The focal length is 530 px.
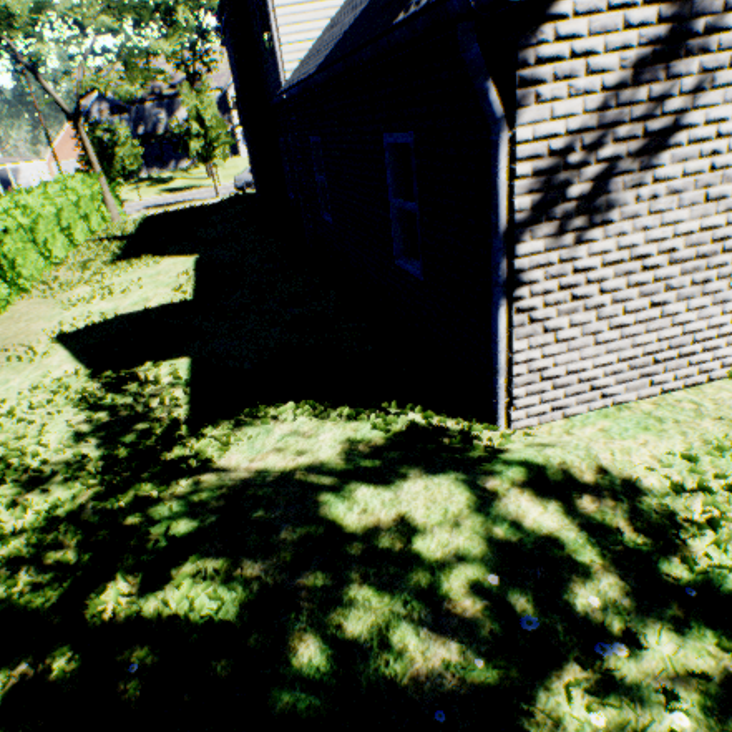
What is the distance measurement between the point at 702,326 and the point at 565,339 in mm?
1413

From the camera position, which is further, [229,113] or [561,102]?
[229,113]

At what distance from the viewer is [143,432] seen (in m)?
6.20

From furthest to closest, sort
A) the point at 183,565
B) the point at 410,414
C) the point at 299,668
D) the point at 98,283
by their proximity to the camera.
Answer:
the point at 98,283 > the point at 410,414 > the point at 183,565 > the point at 299,668

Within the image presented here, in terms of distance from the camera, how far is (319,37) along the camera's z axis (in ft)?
40.1

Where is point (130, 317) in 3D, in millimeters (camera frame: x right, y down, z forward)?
(-4948, -962, 10876)

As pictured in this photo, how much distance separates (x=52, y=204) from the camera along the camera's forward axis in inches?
802

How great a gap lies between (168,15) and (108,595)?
5927 cm

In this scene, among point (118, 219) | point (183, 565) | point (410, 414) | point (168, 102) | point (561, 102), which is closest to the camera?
point (183, 565)

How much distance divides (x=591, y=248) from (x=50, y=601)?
502 cm

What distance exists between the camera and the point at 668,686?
2.70m

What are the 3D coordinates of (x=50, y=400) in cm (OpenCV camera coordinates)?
(-458, 53, 733)

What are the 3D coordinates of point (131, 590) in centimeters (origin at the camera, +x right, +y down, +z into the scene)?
(-165, 159, 349)

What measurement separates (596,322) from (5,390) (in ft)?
27.6

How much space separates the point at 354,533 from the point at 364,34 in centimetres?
566

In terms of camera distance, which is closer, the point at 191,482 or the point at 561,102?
the point at 561,102

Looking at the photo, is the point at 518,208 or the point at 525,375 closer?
the point at 518,208

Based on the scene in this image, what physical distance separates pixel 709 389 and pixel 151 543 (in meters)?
5.32

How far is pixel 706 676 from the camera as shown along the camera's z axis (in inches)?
110

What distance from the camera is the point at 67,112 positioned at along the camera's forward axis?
27.3m

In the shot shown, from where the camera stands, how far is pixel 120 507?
15.1ft

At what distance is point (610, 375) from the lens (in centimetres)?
517

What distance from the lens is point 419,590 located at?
3189mm
